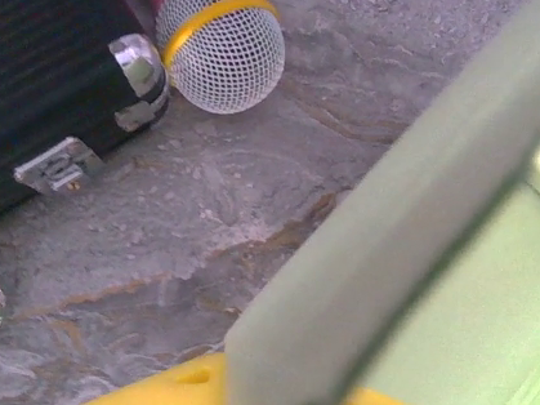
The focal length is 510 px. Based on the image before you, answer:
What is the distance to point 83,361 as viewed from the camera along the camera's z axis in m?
0.209

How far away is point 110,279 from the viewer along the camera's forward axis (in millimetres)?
215

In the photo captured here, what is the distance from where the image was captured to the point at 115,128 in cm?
18.8

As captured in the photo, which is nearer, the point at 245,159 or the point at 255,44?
the point at 255,44

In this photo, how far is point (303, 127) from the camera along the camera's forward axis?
233 mm

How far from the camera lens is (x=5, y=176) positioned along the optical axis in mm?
169

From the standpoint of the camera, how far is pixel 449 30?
24.7cm

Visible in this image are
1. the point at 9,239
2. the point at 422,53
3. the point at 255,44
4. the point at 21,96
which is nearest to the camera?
the point at 21,96

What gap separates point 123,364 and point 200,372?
0.145m

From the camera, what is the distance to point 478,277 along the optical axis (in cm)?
21.9

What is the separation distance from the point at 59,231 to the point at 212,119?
0.277 ft

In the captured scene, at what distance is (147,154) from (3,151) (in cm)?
7.2

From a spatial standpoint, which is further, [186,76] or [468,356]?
[468,356]

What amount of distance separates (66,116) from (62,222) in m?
0.069

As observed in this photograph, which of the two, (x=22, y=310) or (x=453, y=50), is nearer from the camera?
(x=22, y=310)

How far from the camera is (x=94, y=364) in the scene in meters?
0.210

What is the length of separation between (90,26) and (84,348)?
131 mm

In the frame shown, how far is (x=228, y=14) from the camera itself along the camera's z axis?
0.185 metres

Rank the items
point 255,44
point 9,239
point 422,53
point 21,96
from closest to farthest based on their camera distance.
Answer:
point 21,96, point 255,44, point 9,239, point 422,53

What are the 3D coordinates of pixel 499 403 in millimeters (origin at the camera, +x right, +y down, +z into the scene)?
(92, 81, 213)

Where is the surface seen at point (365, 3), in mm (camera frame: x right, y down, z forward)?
(46, -96, 246)

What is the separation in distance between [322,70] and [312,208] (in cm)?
6.6

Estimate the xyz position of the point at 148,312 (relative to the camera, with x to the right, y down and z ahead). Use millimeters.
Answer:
(-52, 47, 215)
